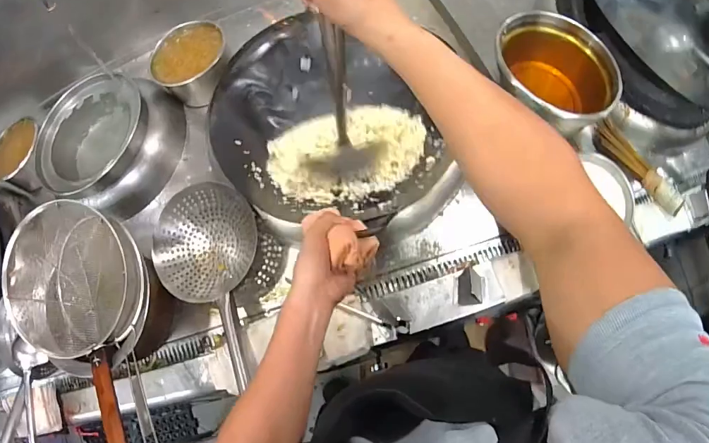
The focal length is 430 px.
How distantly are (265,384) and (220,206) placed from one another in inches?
19.06

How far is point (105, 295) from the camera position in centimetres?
66.7

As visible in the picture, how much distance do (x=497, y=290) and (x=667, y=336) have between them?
1.742ft

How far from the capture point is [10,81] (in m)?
1.052

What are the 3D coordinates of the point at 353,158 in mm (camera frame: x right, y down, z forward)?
(-1, -95, 655)

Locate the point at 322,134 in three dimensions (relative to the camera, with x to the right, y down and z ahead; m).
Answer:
(-0.052, -0.148, 0.724)

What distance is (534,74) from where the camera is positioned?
74.2 centimetres

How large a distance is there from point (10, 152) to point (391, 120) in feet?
3.272

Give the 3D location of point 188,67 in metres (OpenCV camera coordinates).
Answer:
(-0.356, -0.355, 0.876)

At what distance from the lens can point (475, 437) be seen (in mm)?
231

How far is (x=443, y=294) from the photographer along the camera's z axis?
0.737 metres

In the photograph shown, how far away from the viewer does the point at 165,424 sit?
138.8 centimetres

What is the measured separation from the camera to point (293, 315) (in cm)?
49.5

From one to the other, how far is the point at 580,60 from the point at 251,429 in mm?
852

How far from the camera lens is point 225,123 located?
2.389 feet

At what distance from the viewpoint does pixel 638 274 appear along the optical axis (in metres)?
0.262
